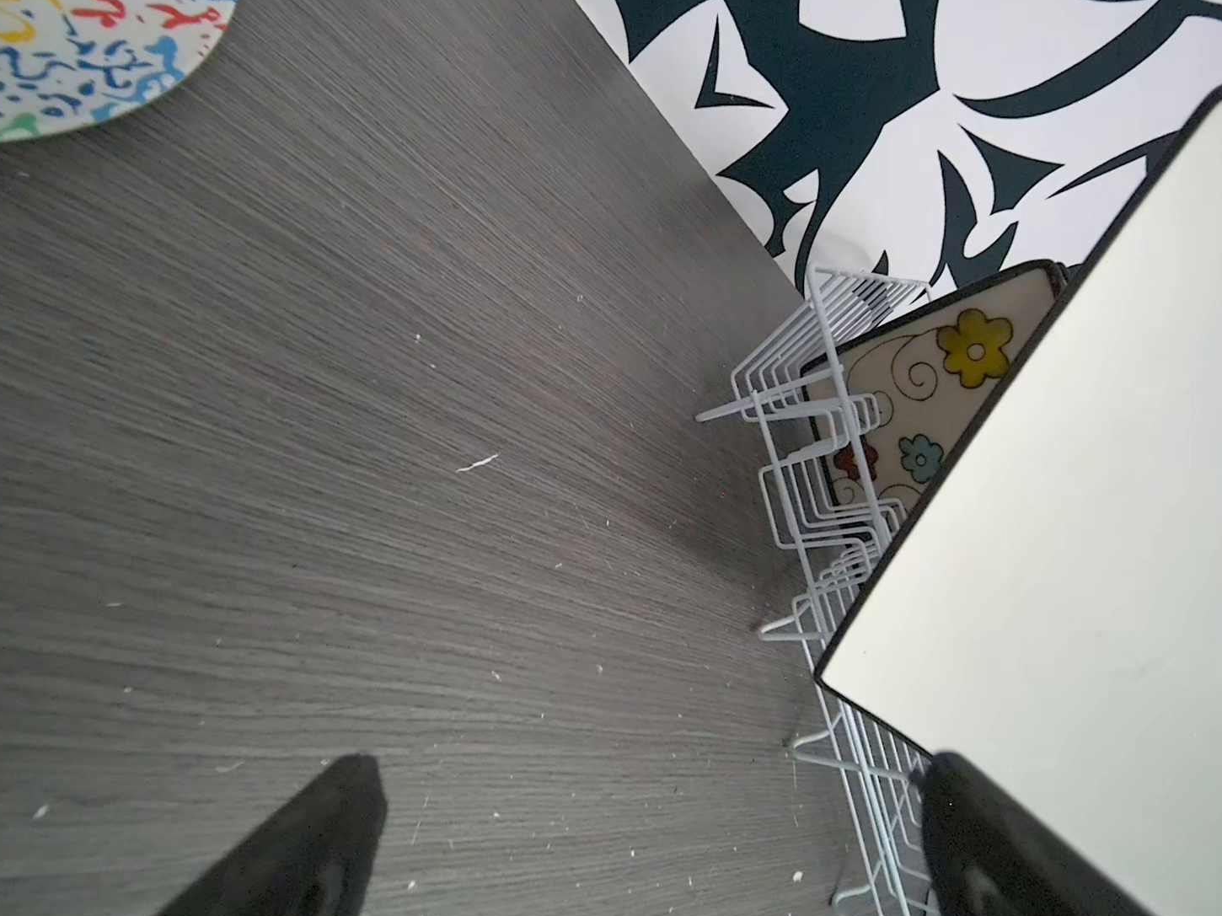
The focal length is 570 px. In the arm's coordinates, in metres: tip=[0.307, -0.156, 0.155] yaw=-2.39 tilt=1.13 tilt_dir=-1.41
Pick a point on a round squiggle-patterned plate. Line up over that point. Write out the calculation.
Round squiggle-patterned plate: pixel (125, 44)
Going straight down, the gripper lands at: (296, 759)
Offset right in the image ≈ -0.095 m
Offset up in the image ≈ 0.194 m
Image right, in the arm's axes = (cos(yaw), sin(yaw)) = (cos(-2.39), sin(-2.39)) = (-0.731, -0.683)
Image up, in the arm's axes = (-sin(yaw), cos(yaw)) = (0.683, -0.731)
Move = offset right × image right + offset up × image up = -0.095 × (-0.731, -0.683) + 0.194 × (0.683, -0.731) = (0.202, -0.077) m
New position = tip + move = (0.307, -0.156) + (0.202, -0.077) = (0.509, -0.233) m
Distance to move = √(0.202² + (-0.077)²) = 0.216 m
Lined up to begin with (within 0.02 m)? 0.216 ≥ 0.02, so no
